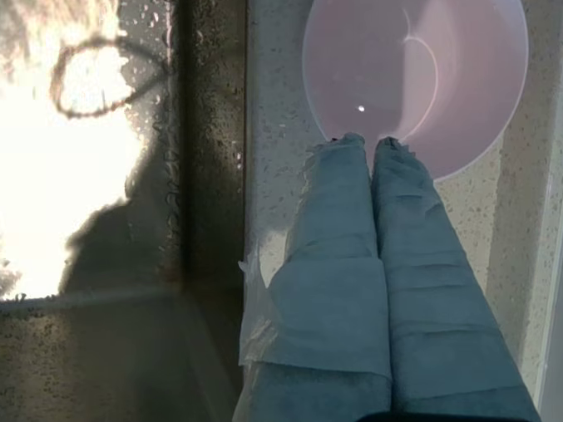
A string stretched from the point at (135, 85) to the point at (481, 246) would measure 30.8 centimetres.
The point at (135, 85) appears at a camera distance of 46.1 centimetres.
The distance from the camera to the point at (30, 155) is 45.6 centimetres.
